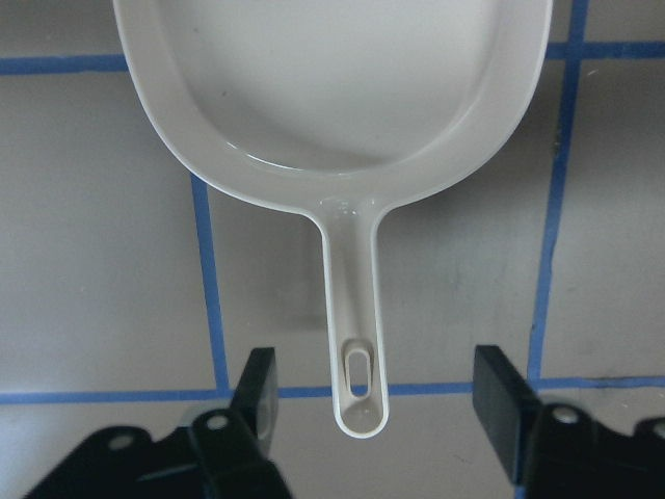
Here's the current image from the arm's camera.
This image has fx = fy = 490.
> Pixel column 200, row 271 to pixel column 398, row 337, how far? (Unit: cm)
They're about 15.1 cm apart.
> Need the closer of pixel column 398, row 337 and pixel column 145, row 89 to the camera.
The closer one is pixel column 145, row 89.
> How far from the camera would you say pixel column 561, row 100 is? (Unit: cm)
Roughly 31.0 cm from the viewpoint.
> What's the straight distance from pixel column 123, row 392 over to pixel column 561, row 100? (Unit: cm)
Straight line: 37.3 cm.
